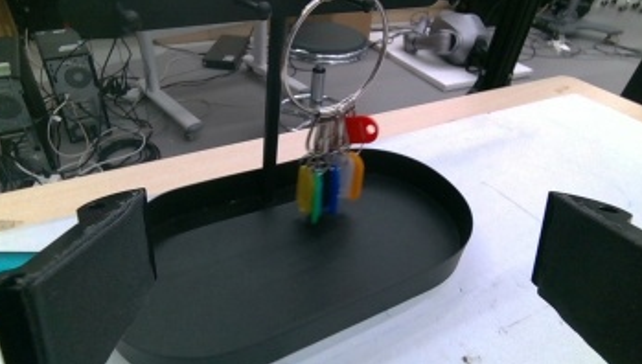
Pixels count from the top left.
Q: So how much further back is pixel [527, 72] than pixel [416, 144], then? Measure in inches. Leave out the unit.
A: 79.0
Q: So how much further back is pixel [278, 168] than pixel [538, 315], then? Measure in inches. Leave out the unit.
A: 2.5
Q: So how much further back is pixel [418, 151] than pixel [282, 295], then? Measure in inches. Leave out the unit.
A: 6.8
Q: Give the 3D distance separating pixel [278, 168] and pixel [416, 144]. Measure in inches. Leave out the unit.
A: 7.5
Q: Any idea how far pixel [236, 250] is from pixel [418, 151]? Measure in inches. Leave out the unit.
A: 9.7
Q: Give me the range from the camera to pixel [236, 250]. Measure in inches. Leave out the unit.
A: 12.5
